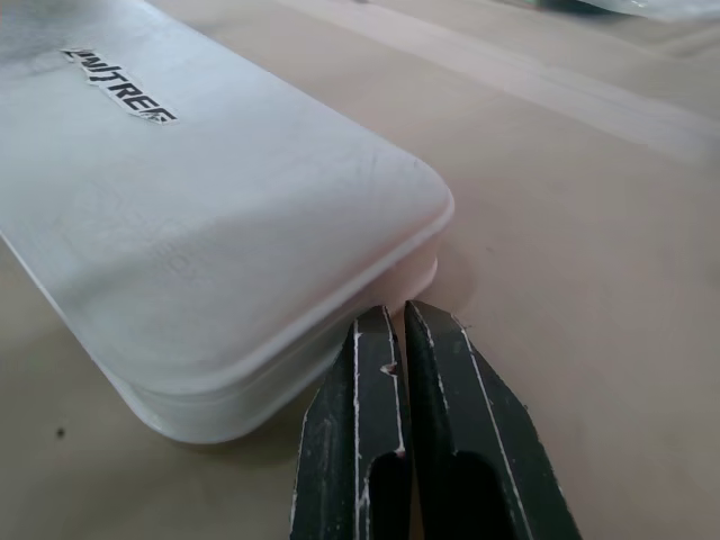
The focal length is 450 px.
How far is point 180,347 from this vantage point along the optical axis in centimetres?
7.4

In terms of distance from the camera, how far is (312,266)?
0.087 m

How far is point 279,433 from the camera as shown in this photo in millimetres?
91

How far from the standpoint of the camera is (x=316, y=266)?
0.087 meters

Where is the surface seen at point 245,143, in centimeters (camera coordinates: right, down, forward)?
(-2.8, -3.3, 11.5)

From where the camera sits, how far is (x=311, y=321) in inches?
3.14

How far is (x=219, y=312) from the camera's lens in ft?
0.259

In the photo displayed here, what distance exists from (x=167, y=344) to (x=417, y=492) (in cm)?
4.8

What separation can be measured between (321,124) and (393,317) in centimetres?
5.7

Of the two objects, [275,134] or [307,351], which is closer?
[307,351]

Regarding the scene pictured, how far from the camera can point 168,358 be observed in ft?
0.239

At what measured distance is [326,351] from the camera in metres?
0.091

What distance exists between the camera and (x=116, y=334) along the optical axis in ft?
0.249

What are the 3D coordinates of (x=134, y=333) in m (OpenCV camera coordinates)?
(-0.038, 0.011, 0.076)

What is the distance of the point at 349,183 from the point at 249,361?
50 millimetres

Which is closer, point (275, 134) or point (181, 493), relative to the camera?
point (181, 493)

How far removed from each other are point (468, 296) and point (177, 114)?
0.094 m

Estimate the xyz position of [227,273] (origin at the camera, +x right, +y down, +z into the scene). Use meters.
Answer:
(-0.024, 0.001, 0.085)

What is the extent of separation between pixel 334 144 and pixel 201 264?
5.0cm

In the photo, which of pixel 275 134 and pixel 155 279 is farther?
pixel 275 134

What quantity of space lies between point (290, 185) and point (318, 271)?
0.093 feet
